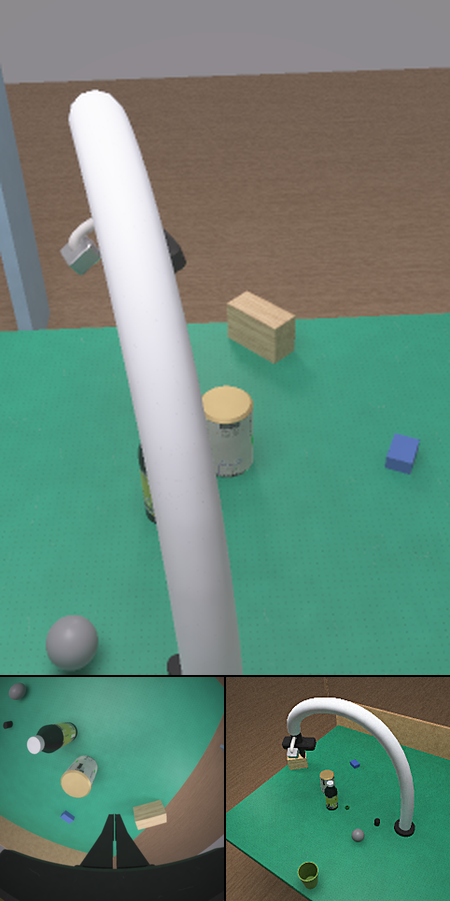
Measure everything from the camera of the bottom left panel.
hey which is further back, the bottle near (52, 737) or the cap near (8, 724)
Answer in a sentence.
=> I'd go with the cap.
So is the block near (150, 815) further from the camera than 0.16 m, would you say? Reply YES or NO.
=> YES
Please determine how far apart the bottle near (52, 737) and the cap near (8, 724) are. Answer in a sentence.
=> I get 0.266 m.
How much distance lies between the can near (79, 777) and the ball near (20, 694), point to point? Tell me briefly.
=> About 0.315 m.
Does the surface at (43, 833) appear closer to the camera than the ball near (20, 694) in this picture? Reply YES or NO.
=> NO
Can you tell how far the can near (79, 777) is from the camera? Tell me briefly.
=> Estimated at 0.238 m.
